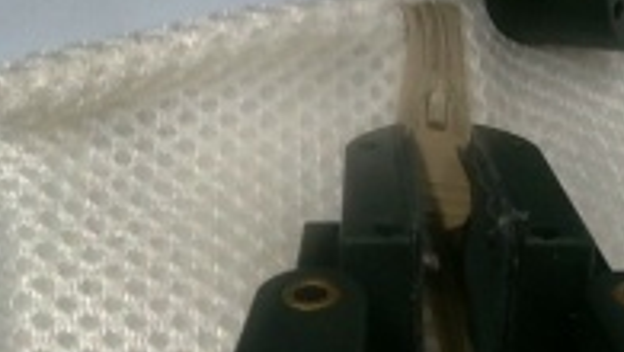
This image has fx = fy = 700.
The surface at (148,286) is less than 0.2 m from camera, true?
Yes.
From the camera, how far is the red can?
I can't spot any red can.
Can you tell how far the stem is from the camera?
This image doesn't seem to have a stem in it.
